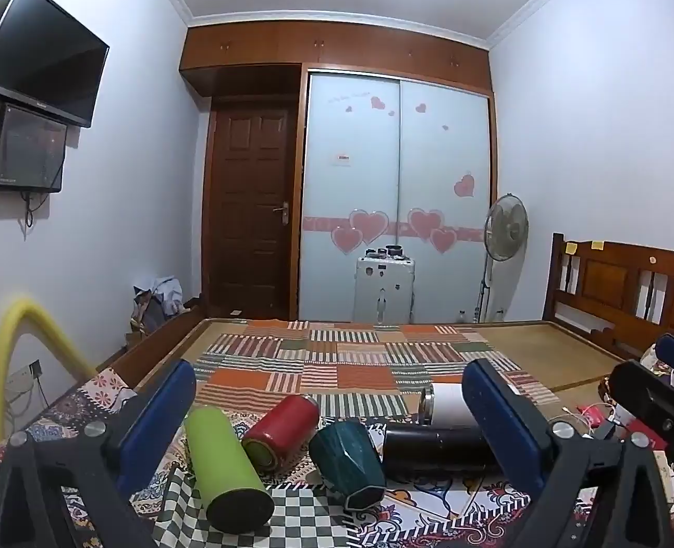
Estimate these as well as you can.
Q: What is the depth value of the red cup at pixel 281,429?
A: It's 34 cm away.
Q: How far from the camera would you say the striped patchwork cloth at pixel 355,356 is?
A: 114 cm.
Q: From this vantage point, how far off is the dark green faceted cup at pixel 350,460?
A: 28 cm, roughly.
